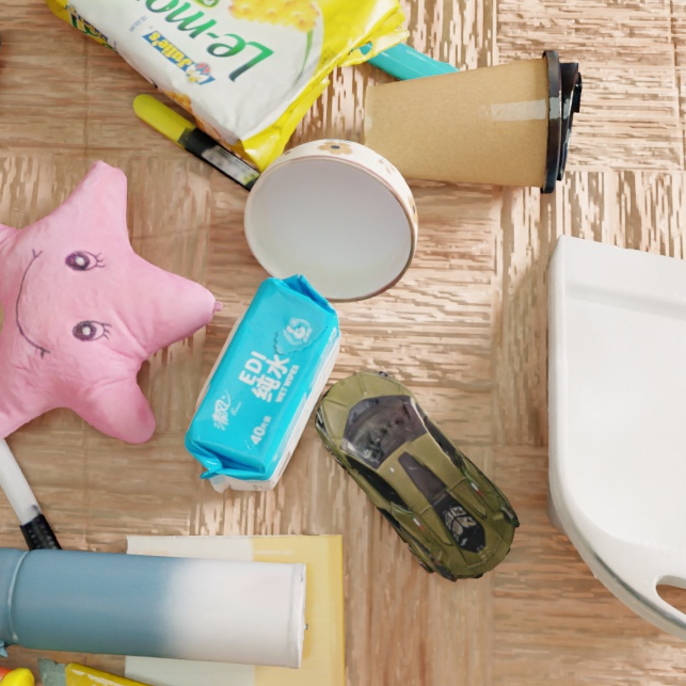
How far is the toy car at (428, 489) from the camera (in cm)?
63.8
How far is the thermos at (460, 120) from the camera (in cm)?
66.1
